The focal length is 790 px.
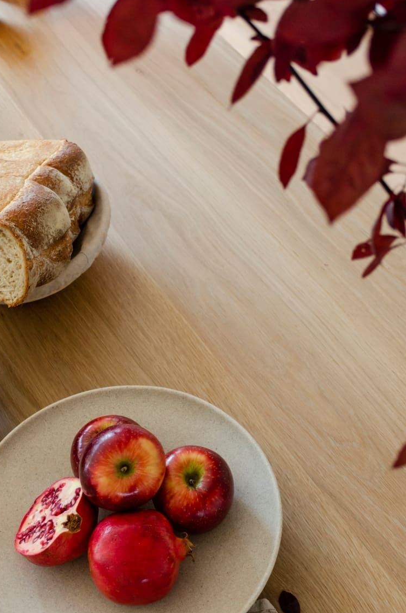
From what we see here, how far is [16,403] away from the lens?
89 centimetres

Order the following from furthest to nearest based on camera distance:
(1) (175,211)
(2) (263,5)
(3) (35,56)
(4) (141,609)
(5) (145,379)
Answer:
(2) (263,5)
(3) (35,56)
(1) (175,211)
(5) (145,379)
(4) (141,609)

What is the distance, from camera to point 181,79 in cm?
126

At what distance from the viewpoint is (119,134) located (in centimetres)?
117

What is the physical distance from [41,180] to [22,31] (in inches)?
22.4

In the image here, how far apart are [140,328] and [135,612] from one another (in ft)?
1.17

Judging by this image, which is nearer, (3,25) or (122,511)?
(122,511)

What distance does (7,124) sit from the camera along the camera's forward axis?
1192 millimetres

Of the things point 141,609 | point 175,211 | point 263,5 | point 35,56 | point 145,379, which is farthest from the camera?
point 263,5

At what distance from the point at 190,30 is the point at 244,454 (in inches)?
33.6

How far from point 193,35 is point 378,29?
93 mm

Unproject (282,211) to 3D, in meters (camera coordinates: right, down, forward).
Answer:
(0.11, -0.13, 1.06)

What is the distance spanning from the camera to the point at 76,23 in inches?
54.4

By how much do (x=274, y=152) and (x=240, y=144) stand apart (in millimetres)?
51

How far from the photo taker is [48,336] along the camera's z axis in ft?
3.12

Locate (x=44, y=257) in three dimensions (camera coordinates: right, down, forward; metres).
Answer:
(-0.18, -0.06, 0.90)

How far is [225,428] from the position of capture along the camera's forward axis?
0.80m

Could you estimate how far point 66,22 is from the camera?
1.38 metres

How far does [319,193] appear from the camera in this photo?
0.27 m

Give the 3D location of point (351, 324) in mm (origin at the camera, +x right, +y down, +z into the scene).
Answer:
(174, 22, 939)

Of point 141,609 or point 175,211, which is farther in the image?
point 175,211

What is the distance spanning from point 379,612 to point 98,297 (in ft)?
1.60

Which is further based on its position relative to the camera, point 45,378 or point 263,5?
point 263,5
